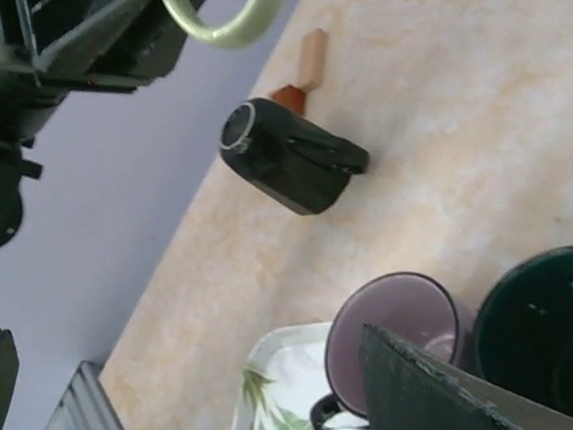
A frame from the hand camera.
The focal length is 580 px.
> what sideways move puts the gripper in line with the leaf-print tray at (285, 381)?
0.078 m to the right.
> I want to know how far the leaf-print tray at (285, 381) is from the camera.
Around 0.507 m.
